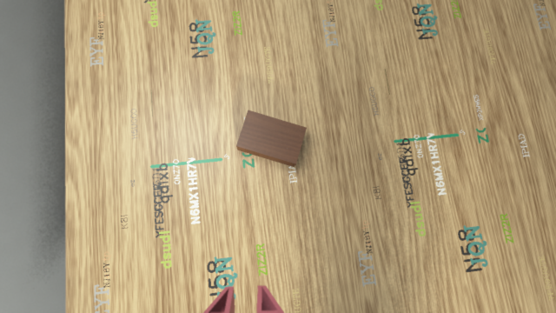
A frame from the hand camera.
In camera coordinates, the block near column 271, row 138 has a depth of 371 mm.
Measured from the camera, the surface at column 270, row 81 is 407 mm away.
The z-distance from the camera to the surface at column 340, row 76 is 413 mm.
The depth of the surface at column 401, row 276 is 373 mm.
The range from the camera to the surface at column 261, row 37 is 417 mm.
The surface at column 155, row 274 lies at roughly 360 mm from the camera.
